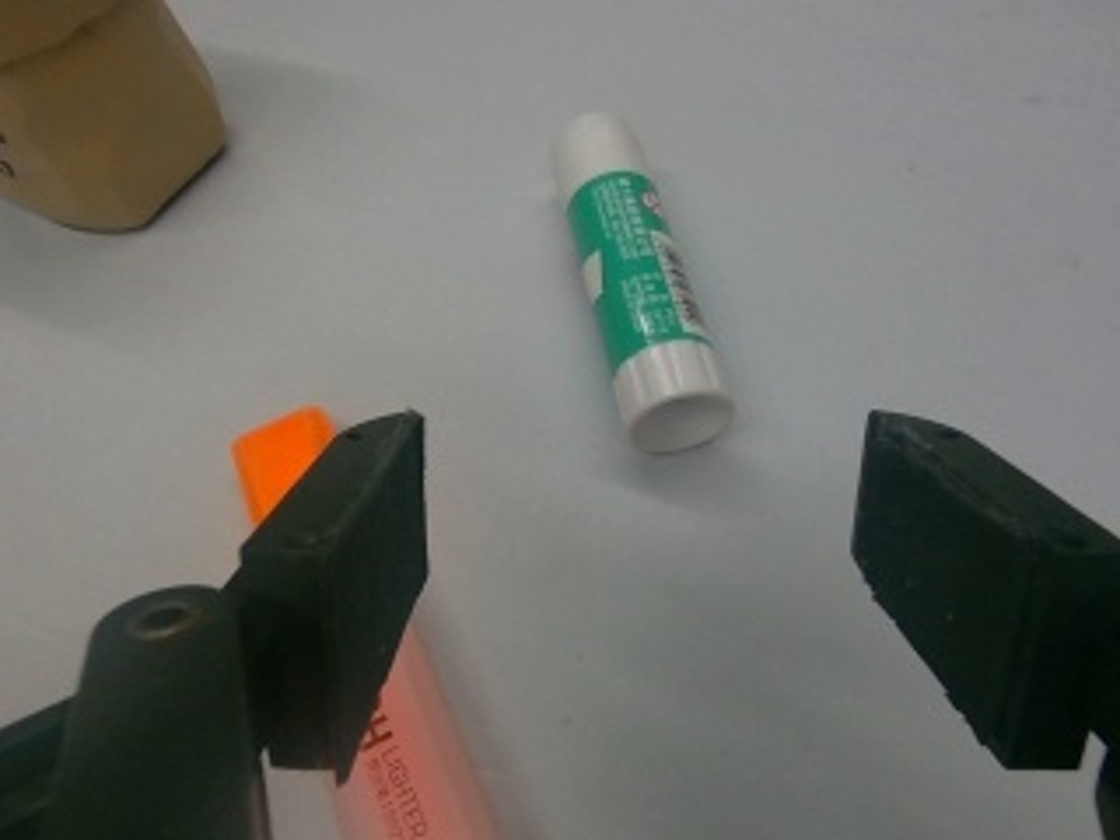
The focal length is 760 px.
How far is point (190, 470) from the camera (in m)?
0.189
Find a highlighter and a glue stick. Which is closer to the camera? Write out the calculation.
Highlighter: at (397, 775), depth ≈ 13.4 cm
Glue stick: at (638, 285), depth ≈ 17.6 cm
Depths: 13.4 < 17.6
Answer: highlighter
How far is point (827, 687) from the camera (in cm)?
14.9
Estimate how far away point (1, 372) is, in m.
0.212
